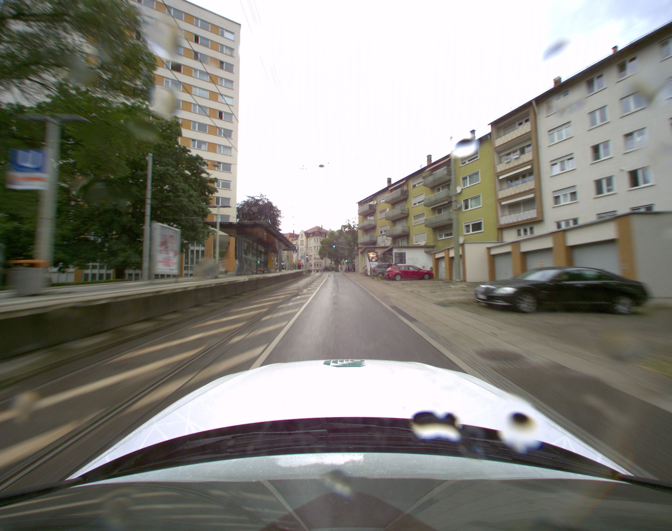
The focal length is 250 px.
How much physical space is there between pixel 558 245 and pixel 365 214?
35838mm

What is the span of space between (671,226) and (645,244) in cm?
133

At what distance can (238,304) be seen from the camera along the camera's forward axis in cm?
960

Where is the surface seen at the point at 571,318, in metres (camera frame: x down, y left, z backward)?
(1.49, -6.44, -7.03)

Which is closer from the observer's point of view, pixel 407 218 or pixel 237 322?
pixel 237 322

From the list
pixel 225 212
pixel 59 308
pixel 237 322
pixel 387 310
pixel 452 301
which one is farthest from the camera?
pixel 225 212

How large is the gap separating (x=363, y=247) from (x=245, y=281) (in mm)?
29358

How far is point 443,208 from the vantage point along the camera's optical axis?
32.5 meters

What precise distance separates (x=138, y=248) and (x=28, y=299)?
21.3 m

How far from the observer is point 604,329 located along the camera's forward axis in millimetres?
5572

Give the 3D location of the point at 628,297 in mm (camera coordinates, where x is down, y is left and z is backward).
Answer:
(1025, -8946, -7812)

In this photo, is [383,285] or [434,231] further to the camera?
[434,231]

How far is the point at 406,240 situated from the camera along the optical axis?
38014 mm

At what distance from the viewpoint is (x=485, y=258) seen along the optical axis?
1975cm

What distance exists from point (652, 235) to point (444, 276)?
12.5 metres

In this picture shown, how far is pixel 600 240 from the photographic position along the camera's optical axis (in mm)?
11639

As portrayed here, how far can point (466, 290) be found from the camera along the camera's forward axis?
12.9 meters

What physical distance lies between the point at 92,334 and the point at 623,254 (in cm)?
1771

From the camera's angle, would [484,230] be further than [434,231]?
No

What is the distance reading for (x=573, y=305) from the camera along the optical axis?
7.97 m

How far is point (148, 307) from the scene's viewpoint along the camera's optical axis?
692 cm

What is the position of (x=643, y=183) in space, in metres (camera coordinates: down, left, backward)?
(-6.34, -24.19, -20.07)

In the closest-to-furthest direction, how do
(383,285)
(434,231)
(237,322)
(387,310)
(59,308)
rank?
1. (59,308)
2. (237,322)
3. (387,310)
4. (383,285)
5. (434,231)
